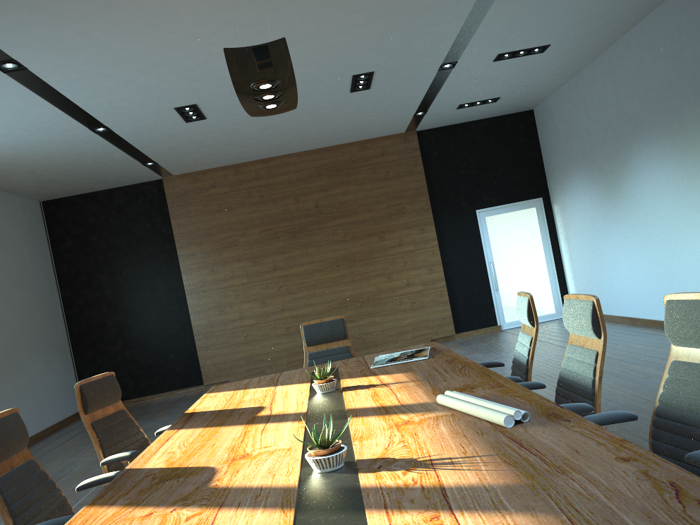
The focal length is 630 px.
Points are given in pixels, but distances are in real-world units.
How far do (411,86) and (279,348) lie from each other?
4.93m

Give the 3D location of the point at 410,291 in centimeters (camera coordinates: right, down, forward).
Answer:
(105, 50, 1083)

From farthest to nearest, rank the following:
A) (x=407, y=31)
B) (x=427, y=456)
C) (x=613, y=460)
(x=407, y=31) > (x=427, y=456) > (x=613, y=460)

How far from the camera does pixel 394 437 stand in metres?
2.34

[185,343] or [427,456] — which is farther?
[185,343]

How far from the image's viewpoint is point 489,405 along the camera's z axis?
2348 mm

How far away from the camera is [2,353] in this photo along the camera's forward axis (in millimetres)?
8456

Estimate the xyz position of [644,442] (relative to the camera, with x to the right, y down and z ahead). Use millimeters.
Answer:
(1921, 1171, 4027)

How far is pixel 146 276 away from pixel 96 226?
3.91ft

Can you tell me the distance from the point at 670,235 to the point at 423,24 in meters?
3.98

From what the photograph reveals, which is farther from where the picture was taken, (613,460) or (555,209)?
(555,209)

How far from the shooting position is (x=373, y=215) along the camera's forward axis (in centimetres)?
1085

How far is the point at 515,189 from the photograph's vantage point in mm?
11068

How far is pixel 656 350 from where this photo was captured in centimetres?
679

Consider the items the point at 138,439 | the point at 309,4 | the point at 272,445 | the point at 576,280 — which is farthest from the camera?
the point at 576,280

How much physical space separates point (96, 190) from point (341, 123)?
444 centimetres

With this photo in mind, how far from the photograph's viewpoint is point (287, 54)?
3.16 metres

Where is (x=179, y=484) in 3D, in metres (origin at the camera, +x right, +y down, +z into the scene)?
(-0.63, 0.81, 2.26)

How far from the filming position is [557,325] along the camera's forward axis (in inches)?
402

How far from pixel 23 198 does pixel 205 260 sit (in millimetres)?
3010

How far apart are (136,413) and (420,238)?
5.45 m

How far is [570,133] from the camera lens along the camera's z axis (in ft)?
32.2
